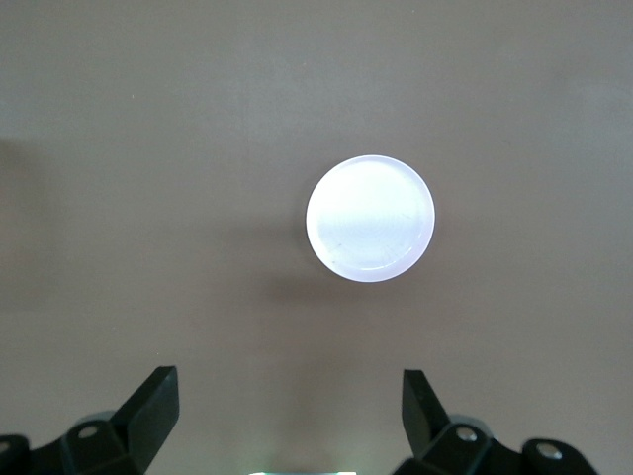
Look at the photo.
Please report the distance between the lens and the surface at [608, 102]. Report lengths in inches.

21 inches

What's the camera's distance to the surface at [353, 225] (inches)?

22 inches

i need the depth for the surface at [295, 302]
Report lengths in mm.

595 millimeters

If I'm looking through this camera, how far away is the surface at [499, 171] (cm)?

56 centimeters

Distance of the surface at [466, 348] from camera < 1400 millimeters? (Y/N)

Y

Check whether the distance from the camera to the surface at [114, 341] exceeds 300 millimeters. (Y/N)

Y

